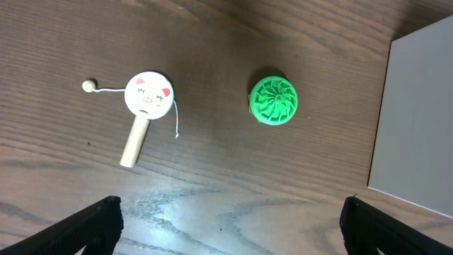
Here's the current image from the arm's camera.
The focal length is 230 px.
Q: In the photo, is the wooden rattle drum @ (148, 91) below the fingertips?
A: no
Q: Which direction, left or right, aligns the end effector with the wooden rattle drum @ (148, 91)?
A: left
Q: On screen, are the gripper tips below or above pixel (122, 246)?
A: above
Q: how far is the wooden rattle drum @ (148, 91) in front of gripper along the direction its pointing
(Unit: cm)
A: 16.2 cm
